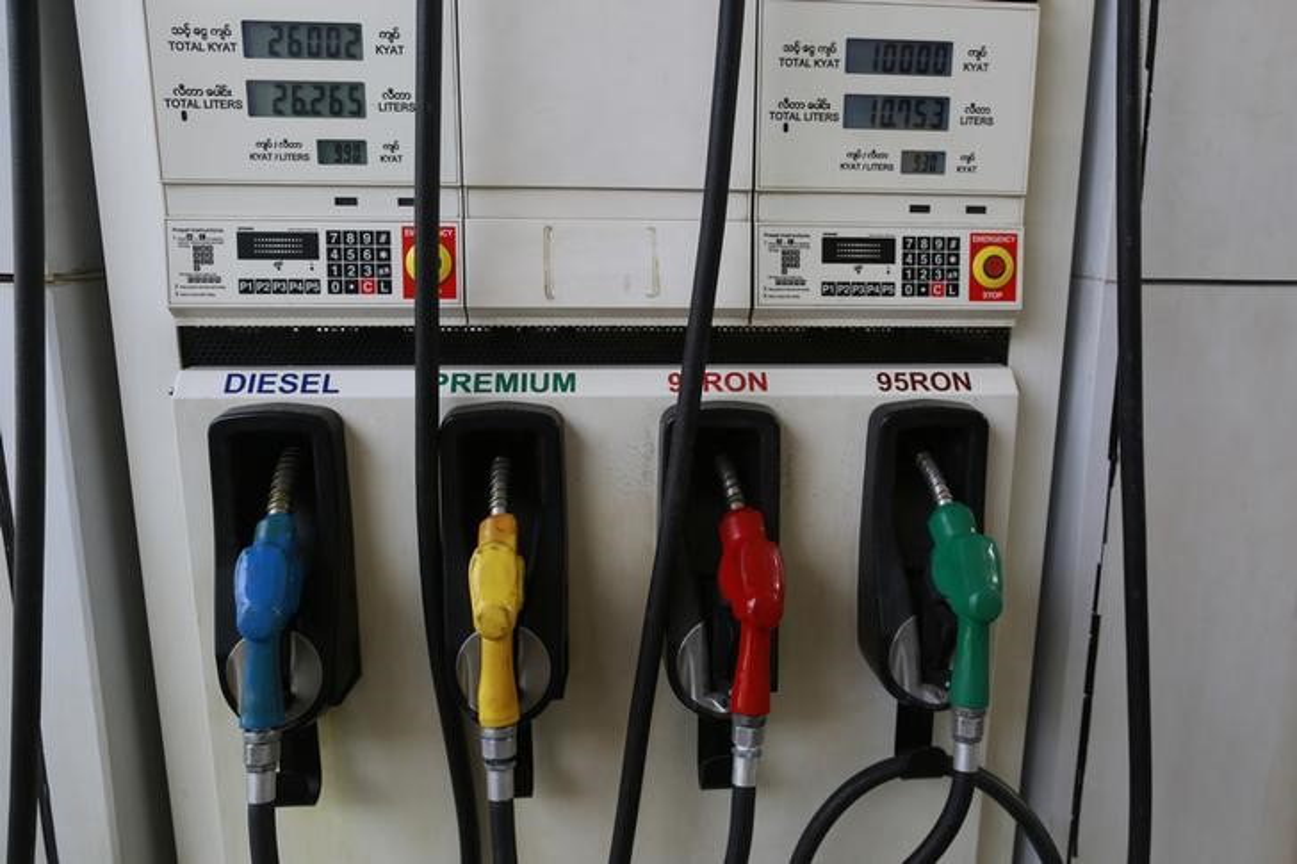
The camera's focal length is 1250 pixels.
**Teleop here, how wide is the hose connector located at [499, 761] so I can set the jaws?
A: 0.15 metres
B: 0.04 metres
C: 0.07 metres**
B

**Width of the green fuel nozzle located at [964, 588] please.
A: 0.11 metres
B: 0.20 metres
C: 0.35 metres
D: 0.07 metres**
D

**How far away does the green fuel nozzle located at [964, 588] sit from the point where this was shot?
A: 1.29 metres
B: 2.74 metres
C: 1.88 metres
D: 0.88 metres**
A

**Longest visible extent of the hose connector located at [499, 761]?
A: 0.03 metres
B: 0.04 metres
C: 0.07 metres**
C

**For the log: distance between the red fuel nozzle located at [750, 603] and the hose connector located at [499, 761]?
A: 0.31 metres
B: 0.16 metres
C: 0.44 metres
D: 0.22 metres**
A

